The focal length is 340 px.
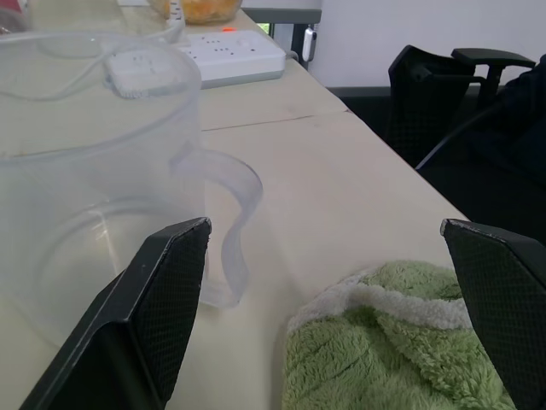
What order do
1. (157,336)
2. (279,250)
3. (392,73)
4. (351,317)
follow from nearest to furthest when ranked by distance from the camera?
(157,336) < (351,317) < (279,250) < (392,73)

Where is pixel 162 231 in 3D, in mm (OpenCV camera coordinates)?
(-27, 6, 84)

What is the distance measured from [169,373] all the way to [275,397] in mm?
81

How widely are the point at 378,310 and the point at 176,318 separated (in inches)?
3.23

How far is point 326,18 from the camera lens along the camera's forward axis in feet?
2.742

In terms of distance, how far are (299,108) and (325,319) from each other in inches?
9.73

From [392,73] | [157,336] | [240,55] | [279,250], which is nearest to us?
[157,336]

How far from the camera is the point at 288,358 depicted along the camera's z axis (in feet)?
0.417

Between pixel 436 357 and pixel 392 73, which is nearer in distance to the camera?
pixel 436 357

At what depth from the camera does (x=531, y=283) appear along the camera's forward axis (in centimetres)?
6.5

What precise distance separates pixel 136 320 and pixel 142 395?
0.62 inches

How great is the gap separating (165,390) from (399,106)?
896mm

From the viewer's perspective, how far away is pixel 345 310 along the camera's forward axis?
13.5cm

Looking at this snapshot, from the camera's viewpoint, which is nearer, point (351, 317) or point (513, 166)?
point (351, 317)

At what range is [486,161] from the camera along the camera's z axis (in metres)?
0.866

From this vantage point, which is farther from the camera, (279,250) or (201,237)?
(279,250)

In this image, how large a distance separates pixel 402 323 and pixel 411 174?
18.2 cm

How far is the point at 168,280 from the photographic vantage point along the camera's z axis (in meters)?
0.070

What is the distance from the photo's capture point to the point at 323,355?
0.124 metres

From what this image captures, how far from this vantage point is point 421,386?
11.1cm

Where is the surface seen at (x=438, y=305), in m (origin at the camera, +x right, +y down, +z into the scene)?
(0.059, 0.035, 0.116)

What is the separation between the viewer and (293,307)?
0.160m

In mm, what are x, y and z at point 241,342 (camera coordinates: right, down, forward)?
(-12, 60, 146)
